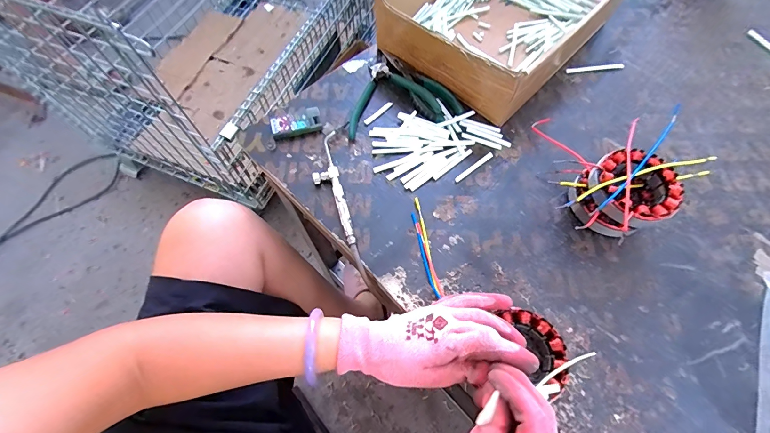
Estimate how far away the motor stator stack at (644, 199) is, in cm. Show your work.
Edge pixels: (567, 192), (684, 192)
Physical span ≈ 13.2 cm
Span in pixels = 684 - 567 = 117 px
Focal length ≈ 350 px
Depth = focal length · physical span / span in pixels = 350 · 13.2 / 117 = 39.5 cm
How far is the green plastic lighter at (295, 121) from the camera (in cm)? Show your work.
Edge pixels: (271, 129), (319, 118)
Physical span ≈ 6.7 cm
Span in pixels = √((319 - 271)² + (129 - 118)²) = 49 px
Depth = focal length · physical span / span in pixels = 350 · 6.7 / 49 = 47.9 cm
